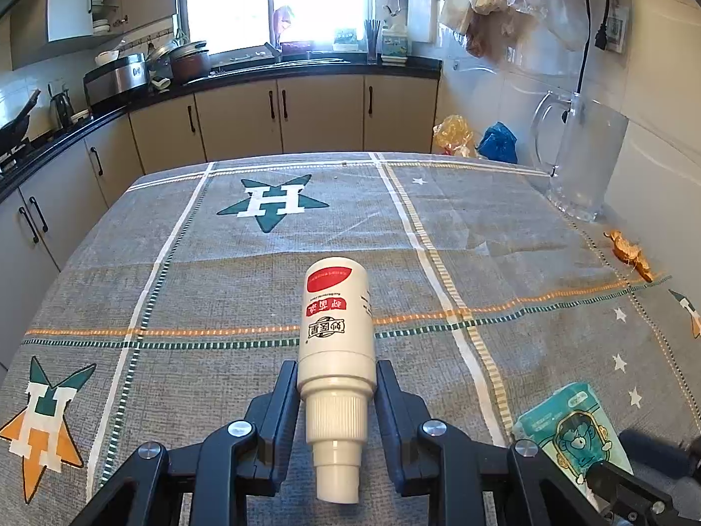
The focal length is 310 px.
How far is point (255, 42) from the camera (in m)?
1.322
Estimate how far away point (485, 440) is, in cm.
12.4
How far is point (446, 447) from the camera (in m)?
0.069
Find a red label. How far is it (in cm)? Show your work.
Location: (329, 276)
Edge pixels: (307, 285), (350, 268)
Span in pixels = √((350 − 307)² + (285 − 268)²) = 46 px
Real span ≈ 2.0 cm
Depth = focal length × real span ÷ span in pixels = 310 × 2.0 ÷ 46 = 13.5 cm
